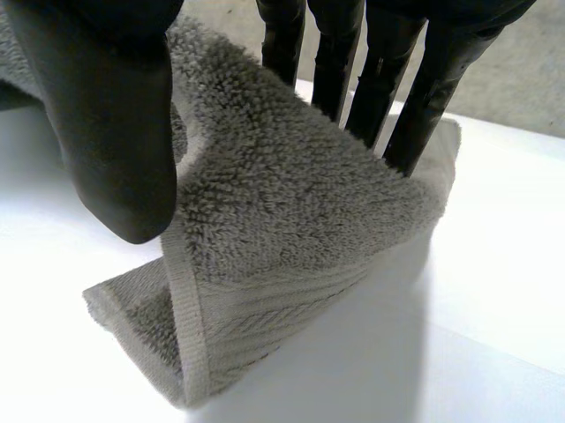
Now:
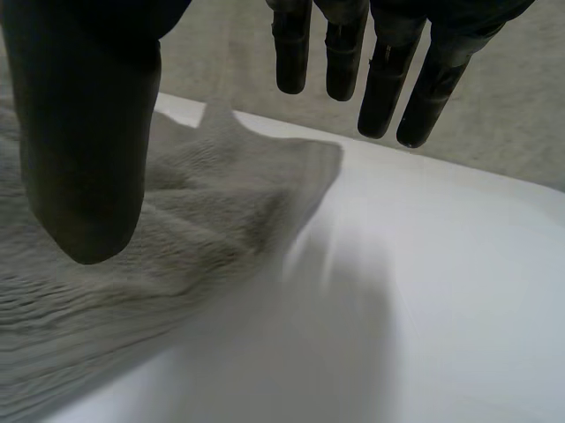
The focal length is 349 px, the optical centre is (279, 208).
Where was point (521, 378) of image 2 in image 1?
out of view
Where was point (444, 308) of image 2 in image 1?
out of view
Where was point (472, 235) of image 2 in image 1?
out of view
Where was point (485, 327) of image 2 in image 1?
out of view
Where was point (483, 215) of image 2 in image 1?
out of view
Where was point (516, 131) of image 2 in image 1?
out of view
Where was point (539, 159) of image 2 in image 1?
out of view
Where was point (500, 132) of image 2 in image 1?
out of view
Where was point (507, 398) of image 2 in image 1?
out of view
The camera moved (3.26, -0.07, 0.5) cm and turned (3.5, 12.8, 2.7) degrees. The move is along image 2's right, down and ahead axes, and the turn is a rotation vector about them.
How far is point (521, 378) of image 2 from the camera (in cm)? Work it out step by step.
Same point in image 1: out of view, so can't triangulate
Depth by eye ≈ 27.4 cm
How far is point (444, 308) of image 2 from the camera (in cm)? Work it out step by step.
Same point in image 1: out of view, so can't triangulate
Depth by eye ≈ 31.9 cm
